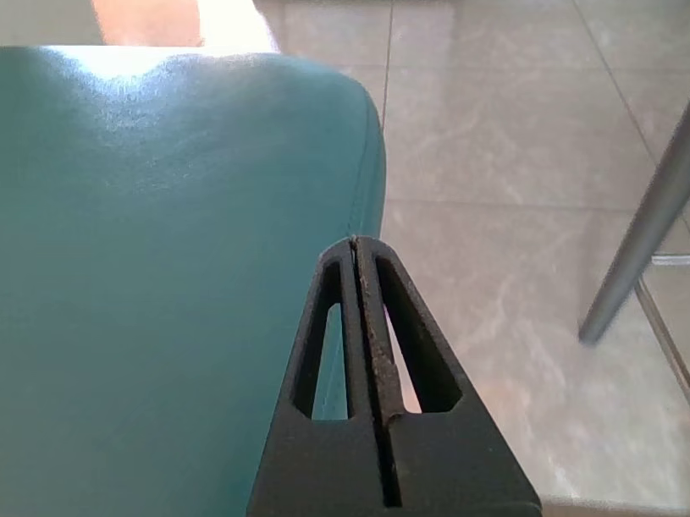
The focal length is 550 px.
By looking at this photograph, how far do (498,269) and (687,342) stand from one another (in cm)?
32.5

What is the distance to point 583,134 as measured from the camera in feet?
4.453

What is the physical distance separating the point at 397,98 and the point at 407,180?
366mm

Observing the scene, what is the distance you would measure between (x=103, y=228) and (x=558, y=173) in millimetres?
1198

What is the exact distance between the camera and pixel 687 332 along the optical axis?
94.0 cm

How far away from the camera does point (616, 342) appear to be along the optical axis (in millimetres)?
926

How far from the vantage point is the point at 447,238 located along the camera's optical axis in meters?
1.108

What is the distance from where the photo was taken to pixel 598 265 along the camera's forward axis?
1.048 meters

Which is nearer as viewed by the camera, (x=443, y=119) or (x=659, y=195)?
(x=659, y=195)

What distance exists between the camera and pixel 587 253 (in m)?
1.072

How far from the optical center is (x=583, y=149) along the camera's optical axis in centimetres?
131.7

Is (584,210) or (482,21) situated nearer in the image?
(584,210)

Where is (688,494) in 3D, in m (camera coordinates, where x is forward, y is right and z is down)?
(0.747, 0.464, 0.320)

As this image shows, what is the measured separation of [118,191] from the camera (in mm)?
238

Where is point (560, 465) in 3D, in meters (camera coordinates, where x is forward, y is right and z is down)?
(0.776, 0.304, 0.294)

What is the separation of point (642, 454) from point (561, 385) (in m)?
0.141

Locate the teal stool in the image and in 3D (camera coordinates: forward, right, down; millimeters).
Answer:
(46, 244), at (217, -123, -6)

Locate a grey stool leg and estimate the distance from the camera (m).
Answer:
[681,167], 0.665 m

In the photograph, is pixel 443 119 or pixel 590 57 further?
pixel 590 57
